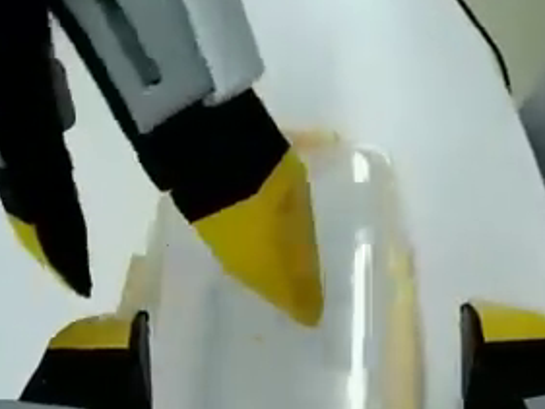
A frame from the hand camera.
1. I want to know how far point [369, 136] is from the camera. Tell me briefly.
In this image, the depth of point [369, 136] is roughly 0.267 m.
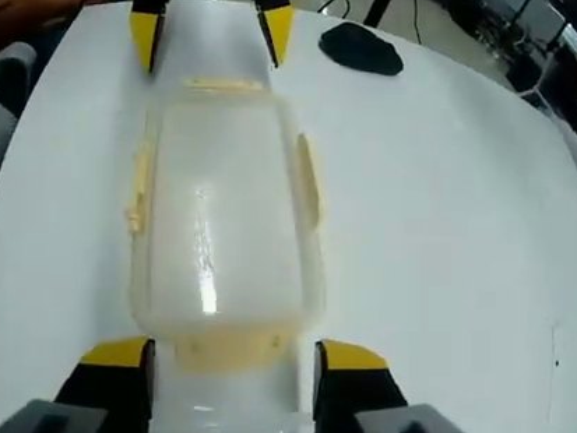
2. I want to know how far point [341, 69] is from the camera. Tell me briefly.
In this image, the depth of point [341, 69] is roughly 0.279 m.
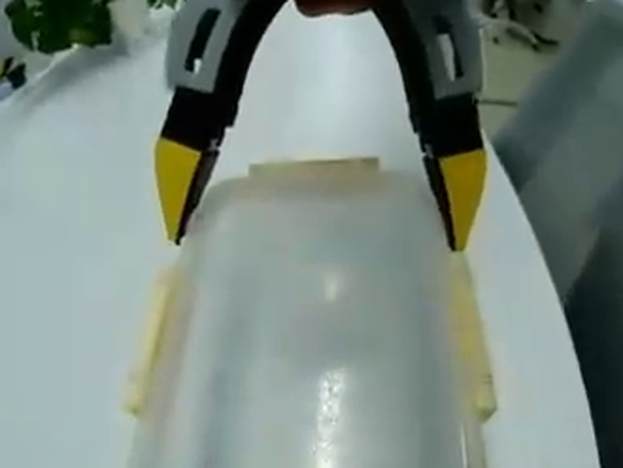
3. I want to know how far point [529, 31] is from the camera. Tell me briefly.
In this image, the depth of point [529, 31] is roughly 2.739 m.
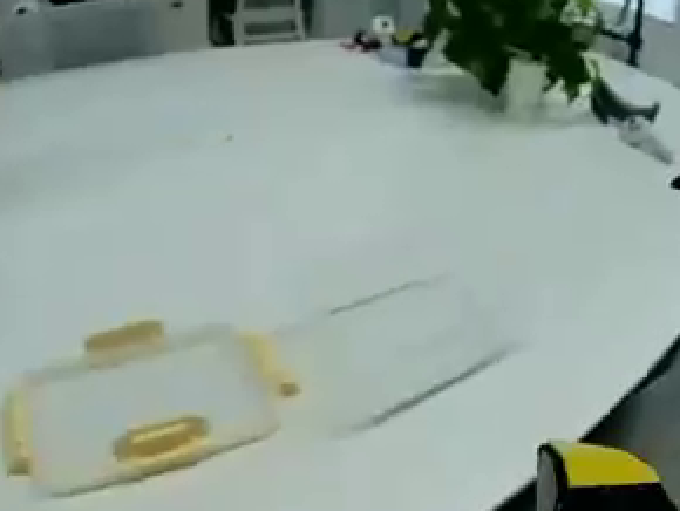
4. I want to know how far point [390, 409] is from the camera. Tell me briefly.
In this image, the depth of point [390, 409] is roughly 0.342 m.
